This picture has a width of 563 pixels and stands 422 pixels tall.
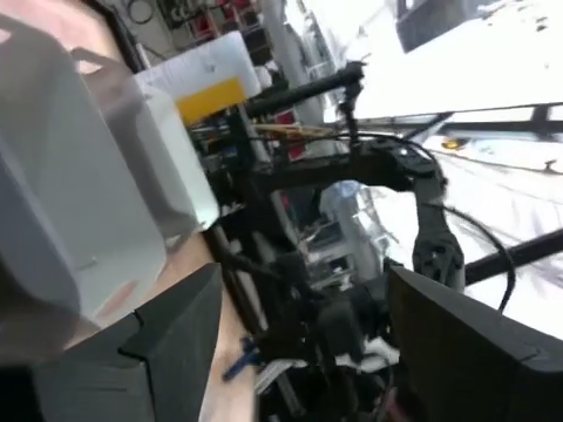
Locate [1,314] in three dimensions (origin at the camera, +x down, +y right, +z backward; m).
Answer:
(0.056, -0.152, -0.199)

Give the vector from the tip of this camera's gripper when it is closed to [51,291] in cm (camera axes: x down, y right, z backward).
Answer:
(2.4, -13.4, -9.5)

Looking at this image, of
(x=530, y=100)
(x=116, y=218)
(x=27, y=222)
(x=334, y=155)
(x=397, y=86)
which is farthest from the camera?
(x=397, y=86)

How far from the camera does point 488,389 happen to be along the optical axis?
6.5 cm

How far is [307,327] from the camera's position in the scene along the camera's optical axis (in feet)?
1.47

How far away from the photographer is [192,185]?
24.80 inches

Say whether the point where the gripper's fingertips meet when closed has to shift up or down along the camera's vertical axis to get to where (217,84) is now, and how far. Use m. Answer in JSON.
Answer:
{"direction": "up", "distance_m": 0.234}

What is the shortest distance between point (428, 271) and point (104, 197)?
349mm

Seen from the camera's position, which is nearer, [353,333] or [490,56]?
[353,333]

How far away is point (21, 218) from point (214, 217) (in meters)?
0.42

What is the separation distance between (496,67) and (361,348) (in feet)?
11.55

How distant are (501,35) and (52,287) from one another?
364.7 cm

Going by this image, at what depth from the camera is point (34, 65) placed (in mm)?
281

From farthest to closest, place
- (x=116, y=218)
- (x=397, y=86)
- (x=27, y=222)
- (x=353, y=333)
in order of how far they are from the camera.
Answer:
(x=397, y=86), (x=353, y=333), (x=116, y=218), (x=27, y=222)

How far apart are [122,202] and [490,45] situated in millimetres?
3627

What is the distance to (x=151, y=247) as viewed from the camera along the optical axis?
326mm

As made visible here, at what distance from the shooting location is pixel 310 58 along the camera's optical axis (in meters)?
4.54

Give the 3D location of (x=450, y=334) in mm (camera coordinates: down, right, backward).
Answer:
(24, 33, -75)

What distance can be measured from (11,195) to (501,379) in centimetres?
22.4

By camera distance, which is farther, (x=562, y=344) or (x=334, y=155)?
(x=334, y=155)

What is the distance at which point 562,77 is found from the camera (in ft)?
8.90

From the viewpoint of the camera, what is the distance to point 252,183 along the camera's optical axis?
30.99 inches

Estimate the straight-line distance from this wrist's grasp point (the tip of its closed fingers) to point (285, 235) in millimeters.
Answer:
1269

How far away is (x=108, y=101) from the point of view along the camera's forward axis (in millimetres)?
473

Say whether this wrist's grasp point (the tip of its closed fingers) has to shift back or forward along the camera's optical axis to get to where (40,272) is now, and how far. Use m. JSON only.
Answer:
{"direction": "forward", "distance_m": 0.092}

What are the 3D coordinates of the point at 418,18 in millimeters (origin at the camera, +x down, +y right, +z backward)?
(-1867, 1319, -3705)

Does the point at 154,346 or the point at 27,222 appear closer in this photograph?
the point at 154,346
